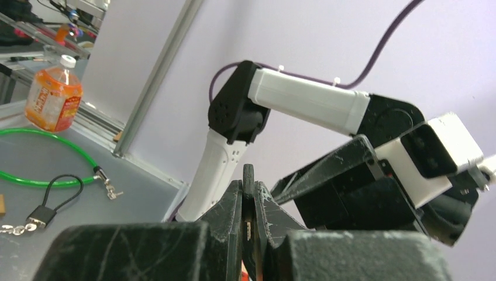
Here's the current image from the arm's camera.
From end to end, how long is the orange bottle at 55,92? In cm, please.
I make the orange bottle at 55,92 about 20.3 cm.

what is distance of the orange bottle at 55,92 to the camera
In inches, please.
Close to 23.9 in.

